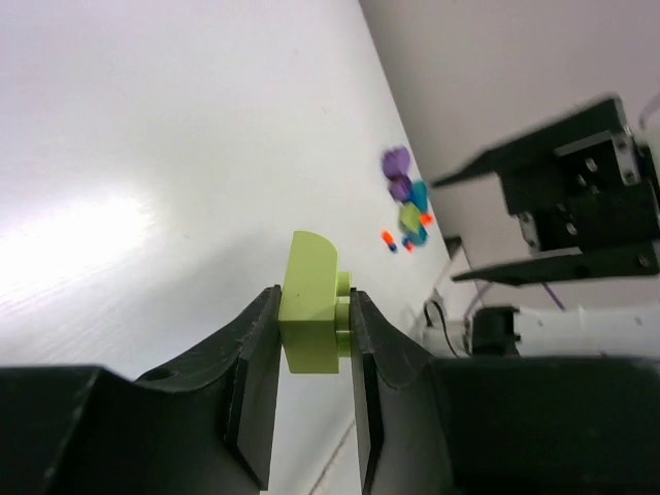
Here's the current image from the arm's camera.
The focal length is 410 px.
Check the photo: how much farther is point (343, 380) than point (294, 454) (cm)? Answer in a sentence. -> Measured from the camera, point (343, 380) sits behind point (294, 454) by 9.1 centimetres.
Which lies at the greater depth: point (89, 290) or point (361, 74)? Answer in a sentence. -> In terms of distance to the camera, between point (89, 290) and point (361, 74) the larger belongs to point (361, 74).
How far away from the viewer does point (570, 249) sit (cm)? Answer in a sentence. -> Point (570, 249) is at a depth of 28.4 centimetres.
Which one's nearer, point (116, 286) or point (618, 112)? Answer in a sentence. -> In the depth comparison of point (116, 286) and point (618, 112), the closer one is point (618, 112).
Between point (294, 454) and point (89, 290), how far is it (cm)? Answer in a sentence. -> The 3D distance between point (89, 290) and point (294, 454) comes to 27.9 centimetres.
